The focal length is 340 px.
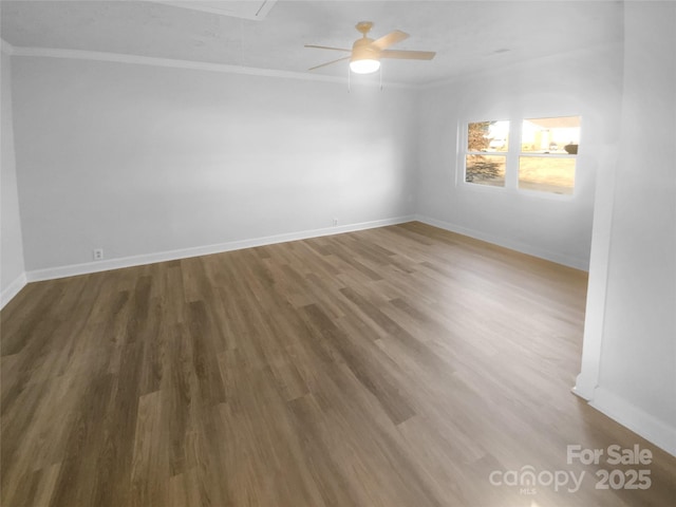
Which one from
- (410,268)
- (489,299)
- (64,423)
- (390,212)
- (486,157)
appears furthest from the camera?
(390,212)

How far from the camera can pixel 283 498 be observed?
4.85ft

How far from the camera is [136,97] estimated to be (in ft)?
14.2

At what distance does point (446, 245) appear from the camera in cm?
534

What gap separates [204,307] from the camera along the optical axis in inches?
133

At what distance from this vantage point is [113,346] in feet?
8.93

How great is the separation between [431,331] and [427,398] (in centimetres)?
85

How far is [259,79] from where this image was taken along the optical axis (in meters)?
5.04

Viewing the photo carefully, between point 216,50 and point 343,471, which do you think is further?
point 216,50

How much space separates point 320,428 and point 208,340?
1355 millimetres

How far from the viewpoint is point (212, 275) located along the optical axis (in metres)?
4.26

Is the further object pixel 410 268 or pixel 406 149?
pixel 406 149

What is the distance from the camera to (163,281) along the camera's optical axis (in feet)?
13.4

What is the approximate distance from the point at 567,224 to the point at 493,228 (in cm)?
117

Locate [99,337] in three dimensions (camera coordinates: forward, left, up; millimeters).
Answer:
(2873, 2014, -710)

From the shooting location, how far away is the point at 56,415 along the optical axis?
1985 mm

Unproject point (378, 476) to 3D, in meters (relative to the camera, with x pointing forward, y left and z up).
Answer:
(1.57, -0.19, -1.03)

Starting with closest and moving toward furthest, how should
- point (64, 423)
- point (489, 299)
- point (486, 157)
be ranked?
point (64, 423) < point (489, 299) < point (486, 157)

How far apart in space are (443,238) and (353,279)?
7.92 ft

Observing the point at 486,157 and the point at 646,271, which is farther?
the point at 486,157

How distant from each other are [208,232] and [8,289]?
7.42 ft

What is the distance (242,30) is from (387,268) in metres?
3.05

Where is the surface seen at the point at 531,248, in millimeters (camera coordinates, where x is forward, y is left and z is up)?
(4852, -2767, 68)
